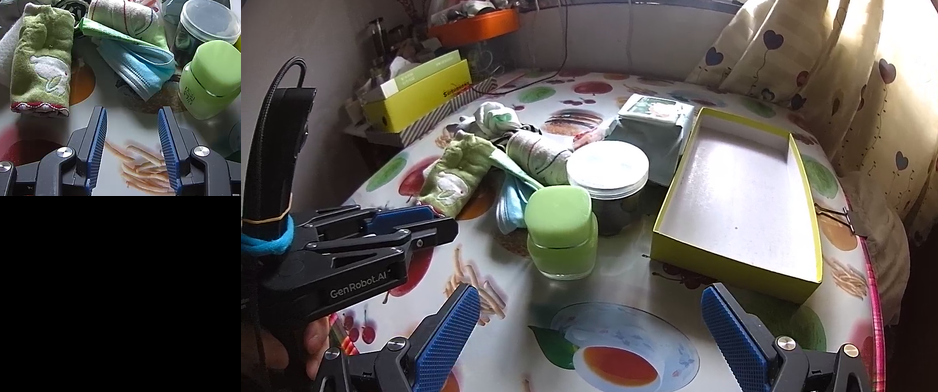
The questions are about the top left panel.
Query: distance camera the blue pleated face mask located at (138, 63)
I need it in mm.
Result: From the viewpoint of this photo, the blue pleated face mask located at (138, 63) is 193 mm away.
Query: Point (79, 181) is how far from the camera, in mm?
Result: The picture puts point (79, 181) at a depth of 75 mm.
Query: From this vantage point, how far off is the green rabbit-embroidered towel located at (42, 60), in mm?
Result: Judging by eye, the green rabbit-embroidered towel located at (42, 60) is 174 mm from the camera.
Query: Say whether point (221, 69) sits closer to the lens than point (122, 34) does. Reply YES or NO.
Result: YES
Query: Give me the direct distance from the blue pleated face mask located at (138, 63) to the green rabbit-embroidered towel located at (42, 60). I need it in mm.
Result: The segment joining the blue pleated face mask located at (138, 63) and the green rabbit-embroidered towel located at (42, 60) has a length of 90 mm.
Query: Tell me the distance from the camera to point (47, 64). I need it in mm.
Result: The distance between the lens and point (47, 64) is 174 mm.
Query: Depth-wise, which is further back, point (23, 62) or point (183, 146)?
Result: Looking at point (23, 62) and point (183, 146), the one further back is point (23, 62).
